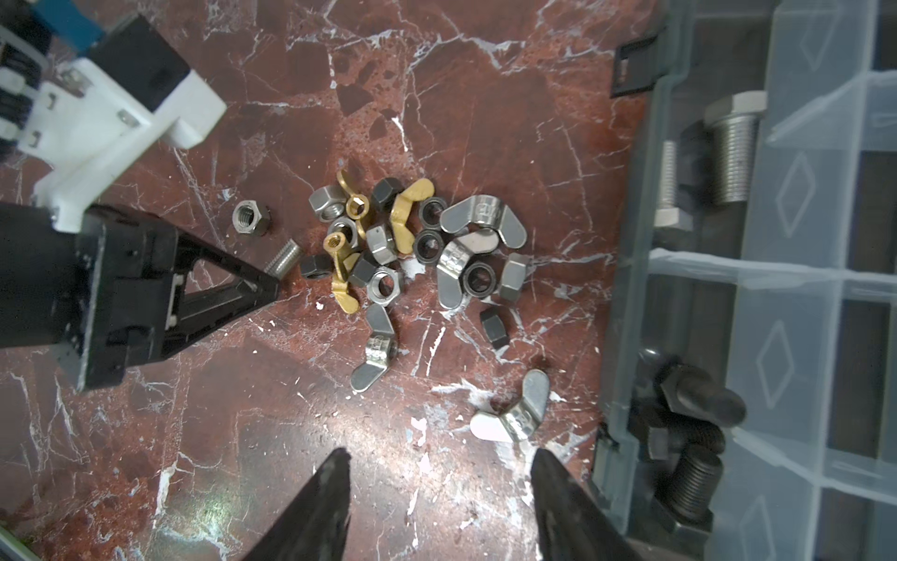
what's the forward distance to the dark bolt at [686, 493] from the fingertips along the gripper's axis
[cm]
3.2

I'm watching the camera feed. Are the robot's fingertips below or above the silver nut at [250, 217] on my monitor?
Below

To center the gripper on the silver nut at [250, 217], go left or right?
left

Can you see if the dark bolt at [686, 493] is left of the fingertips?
No

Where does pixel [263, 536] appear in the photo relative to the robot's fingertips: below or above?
Below

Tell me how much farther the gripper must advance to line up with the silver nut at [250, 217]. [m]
0.180

